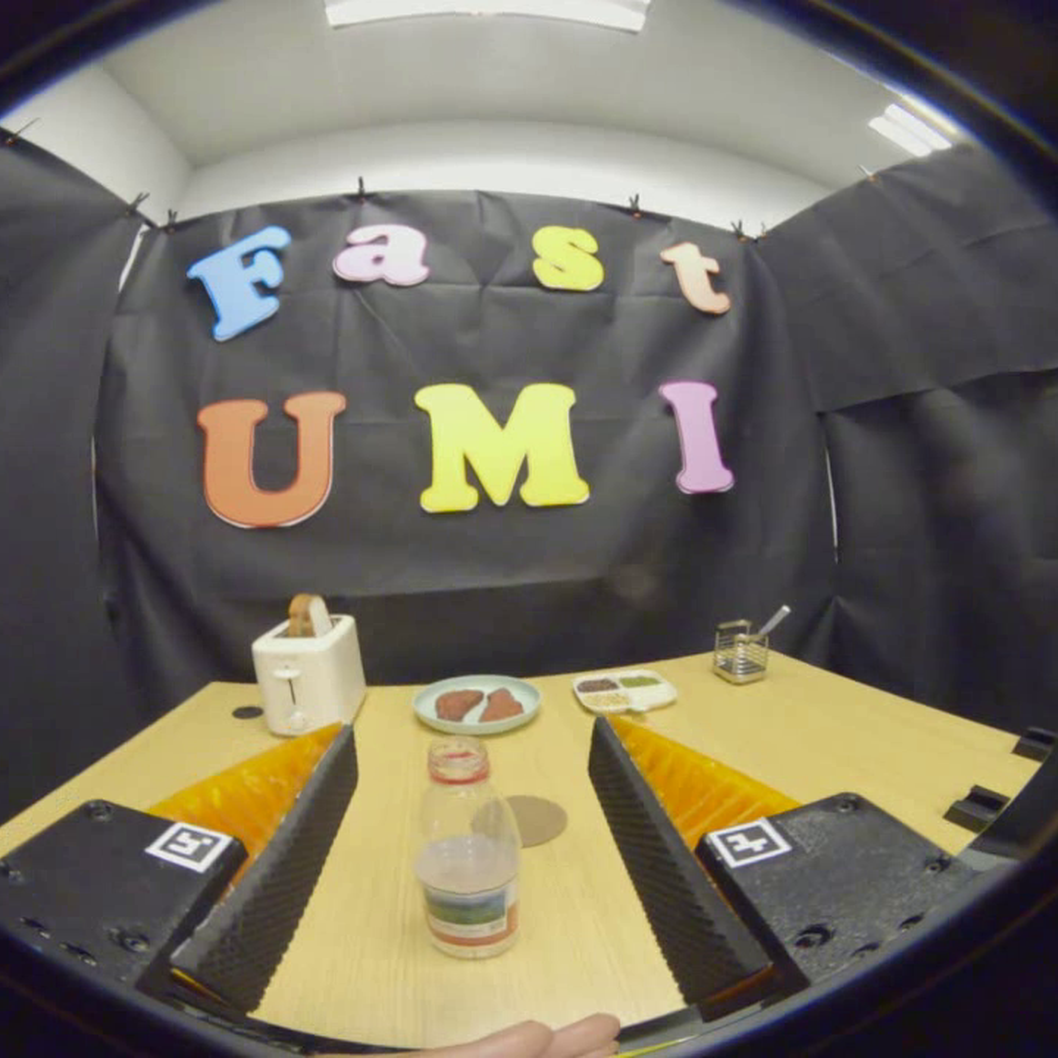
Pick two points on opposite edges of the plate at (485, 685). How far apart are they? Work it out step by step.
Physical size ≈ 19.5 cm
Edges: (413, 704), (538, 704)
Size in the image = 538 − 413 = 125 px
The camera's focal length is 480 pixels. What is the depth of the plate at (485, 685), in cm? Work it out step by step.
Depth = focal length × physical size ÷ size in the image = 480 × 19.5 ÷ 125 = 74.9 cm
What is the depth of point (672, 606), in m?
0.97
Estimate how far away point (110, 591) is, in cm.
82.1
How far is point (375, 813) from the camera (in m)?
0.41
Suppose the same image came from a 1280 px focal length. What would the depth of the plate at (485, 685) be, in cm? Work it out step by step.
Depth = focal length × physical size ÷ size in the image = 1280 × 19.5 ÷ 125 = 199.7 cm
